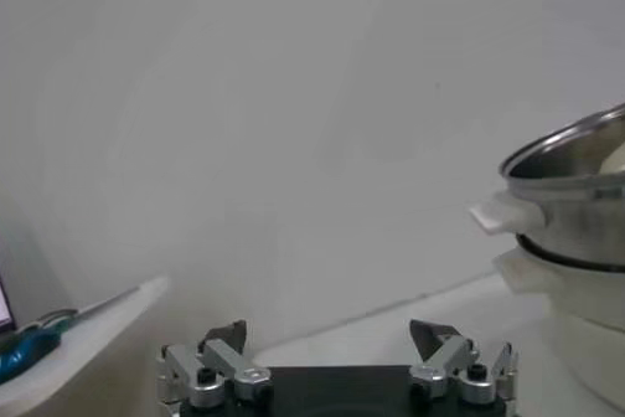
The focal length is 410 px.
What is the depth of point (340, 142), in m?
0.66
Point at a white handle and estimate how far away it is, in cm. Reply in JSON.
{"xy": [506, 215], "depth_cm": 34.4}
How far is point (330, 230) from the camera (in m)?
0.70
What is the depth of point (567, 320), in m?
0.36
